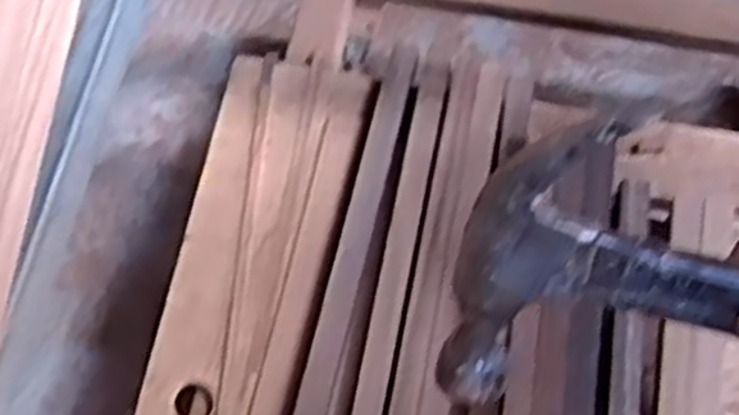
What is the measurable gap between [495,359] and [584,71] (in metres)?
0.977

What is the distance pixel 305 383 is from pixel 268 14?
0.610 m

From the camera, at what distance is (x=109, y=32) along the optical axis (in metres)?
0.547

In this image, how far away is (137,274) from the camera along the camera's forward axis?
1233 millimetres

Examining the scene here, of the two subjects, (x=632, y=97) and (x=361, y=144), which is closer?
(x=361, y=144)

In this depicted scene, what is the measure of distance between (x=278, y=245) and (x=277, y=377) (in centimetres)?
14.0

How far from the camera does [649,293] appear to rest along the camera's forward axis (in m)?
0.370

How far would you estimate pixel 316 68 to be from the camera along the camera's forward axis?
1137 millimetres

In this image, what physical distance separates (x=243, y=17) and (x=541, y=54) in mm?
416

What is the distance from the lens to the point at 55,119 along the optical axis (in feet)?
1.685

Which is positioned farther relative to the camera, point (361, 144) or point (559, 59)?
point (559, 59)

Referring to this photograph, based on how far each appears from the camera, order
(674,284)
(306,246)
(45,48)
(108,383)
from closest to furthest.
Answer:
(674,284), (45,48), (306,246), (108,383)

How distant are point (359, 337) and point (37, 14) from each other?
1.797 ft

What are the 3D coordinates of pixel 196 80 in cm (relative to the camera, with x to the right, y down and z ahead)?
(-23.7, -17.5, 132.1)

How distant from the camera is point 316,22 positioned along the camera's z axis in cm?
114.1

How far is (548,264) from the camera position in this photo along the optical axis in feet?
1.218

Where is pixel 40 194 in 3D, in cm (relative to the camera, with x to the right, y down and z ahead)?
(-17.1, -0.7, 50.7)

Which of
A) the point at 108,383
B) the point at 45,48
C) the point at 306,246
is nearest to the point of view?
the point at 45,48

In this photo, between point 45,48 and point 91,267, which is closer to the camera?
point 45,48

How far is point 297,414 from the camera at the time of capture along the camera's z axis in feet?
3.134

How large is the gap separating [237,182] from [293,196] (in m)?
0.066

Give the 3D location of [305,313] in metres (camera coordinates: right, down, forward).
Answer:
(-0.065, 0.109, 0.993)

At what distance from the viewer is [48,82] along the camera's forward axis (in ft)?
1.663
